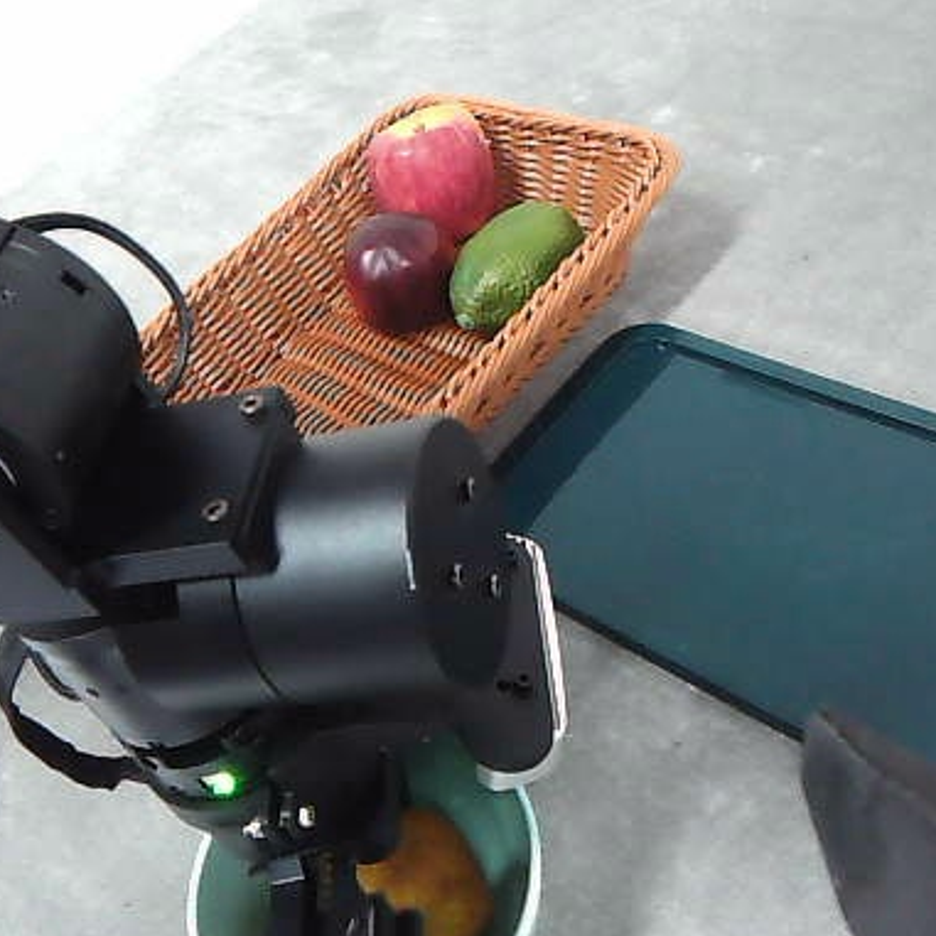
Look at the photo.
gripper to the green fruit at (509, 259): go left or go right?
right
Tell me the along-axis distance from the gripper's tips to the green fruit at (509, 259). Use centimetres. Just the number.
44.2
